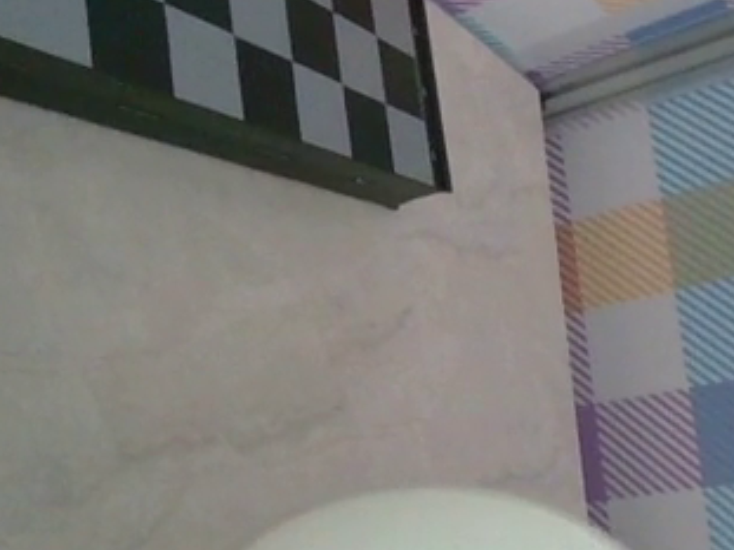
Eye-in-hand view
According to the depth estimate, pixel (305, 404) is 47.3 centimeters from the camera.
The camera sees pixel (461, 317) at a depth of 62.5 centimeters.
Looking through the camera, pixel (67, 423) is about 35.9 centimeters away.
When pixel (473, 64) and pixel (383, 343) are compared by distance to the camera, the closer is pixel (383, 343).
